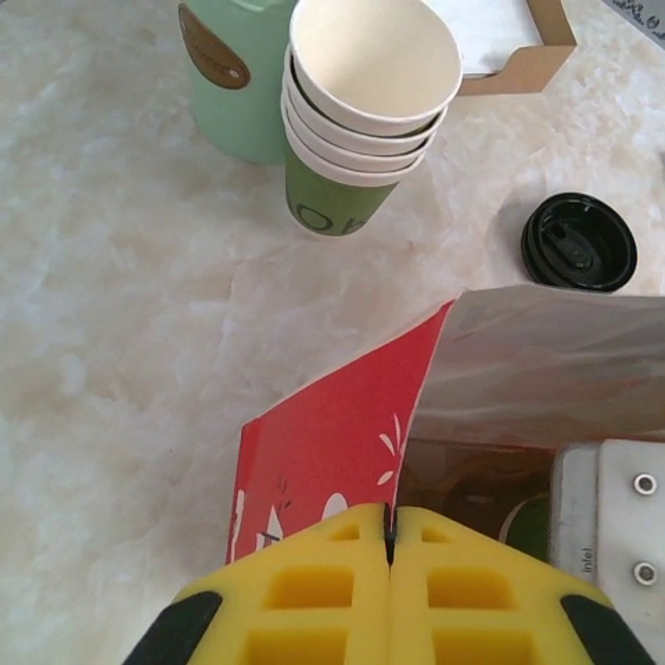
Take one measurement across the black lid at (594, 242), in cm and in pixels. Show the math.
Real size ≈ 9.3 cm
Opposite edges: (523, 234), (635, 248)
Size in pixels = √((635 − 523)² + (248 − 234)²) = 113 px
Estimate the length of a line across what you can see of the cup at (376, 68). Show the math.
Real size ≈ 8.4 cm
Opposite edges: (295, 68), (460, 68)
Size in pixels = 460 − 295 = 165 px
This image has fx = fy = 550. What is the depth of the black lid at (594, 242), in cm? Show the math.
Distance = focal length × real size / size in pixels = 550 × 9.3 / 113 = 45.3 cm
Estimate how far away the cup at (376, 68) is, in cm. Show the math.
Distance = focal length × real size / size in pixels = 550 × 8.4 / 165 = 28.0 cm
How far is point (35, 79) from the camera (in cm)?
37.8
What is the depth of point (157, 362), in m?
0.347
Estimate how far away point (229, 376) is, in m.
0.357
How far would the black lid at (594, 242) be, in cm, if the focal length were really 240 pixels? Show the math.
Distance = focal length × real size / size in pixels = 240 × 9.3 / 113 = 19.8 cm
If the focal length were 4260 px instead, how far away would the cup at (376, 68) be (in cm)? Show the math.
Distance = focal length × real size / size in pixels = 4260 × 8.4 / 165 = 216.9 cm
